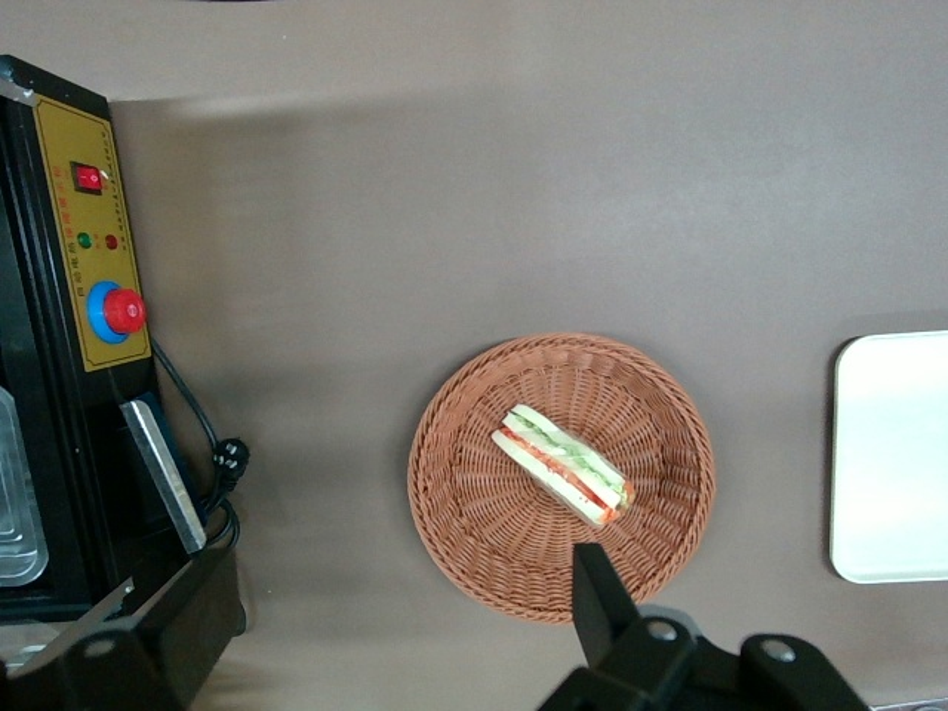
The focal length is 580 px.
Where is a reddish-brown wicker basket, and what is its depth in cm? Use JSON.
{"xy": [495, 532], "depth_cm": 60.0}
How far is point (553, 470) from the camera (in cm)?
50.9
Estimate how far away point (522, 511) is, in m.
0.595
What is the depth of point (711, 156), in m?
0.545
